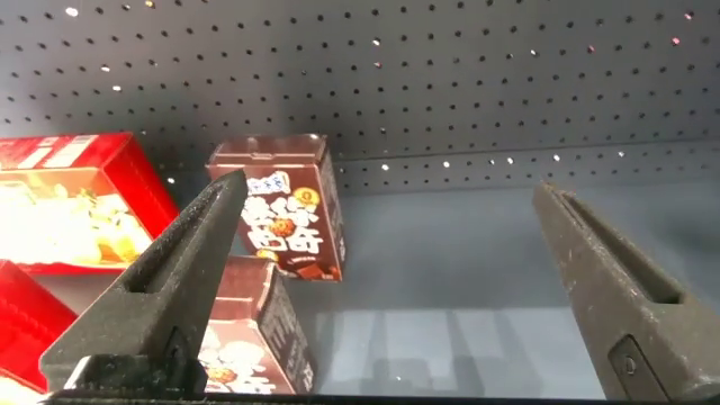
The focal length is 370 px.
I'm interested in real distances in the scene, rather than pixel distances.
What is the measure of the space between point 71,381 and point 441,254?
36.6 cm

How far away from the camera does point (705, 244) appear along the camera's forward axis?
381 mm

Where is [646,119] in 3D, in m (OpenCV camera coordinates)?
(0.315, -0.095, 0.395)

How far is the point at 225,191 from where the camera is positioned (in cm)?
10.1

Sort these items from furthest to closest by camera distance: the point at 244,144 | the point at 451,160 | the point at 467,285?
1. the point at 451,160
2. the point at 467,285
3. the point at 244,144

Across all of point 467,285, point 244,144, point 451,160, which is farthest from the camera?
point 451,160

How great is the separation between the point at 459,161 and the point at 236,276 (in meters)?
0.317

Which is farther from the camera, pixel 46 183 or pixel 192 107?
pixel 192 107

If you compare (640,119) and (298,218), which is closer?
(298,218)

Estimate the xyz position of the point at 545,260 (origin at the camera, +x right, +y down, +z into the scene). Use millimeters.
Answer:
(195, 56, 380)

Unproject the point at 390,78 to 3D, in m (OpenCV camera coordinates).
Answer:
(0.033, -0.131, 0.373)

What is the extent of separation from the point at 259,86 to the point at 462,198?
271mm

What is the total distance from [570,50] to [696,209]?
25.1 centimetres

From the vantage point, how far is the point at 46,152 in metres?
0.329

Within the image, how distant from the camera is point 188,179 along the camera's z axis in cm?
46.6

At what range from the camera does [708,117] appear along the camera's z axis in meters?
0.396

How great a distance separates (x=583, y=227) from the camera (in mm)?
93

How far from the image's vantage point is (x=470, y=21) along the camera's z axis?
334mm

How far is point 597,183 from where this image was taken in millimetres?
454

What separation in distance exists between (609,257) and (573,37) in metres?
0.341

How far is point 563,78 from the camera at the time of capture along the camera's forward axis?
14.47 inches

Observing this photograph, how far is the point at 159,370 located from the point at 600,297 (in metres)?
0.094

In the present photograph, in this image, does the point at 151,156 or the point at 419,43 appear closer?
the point at 419,43
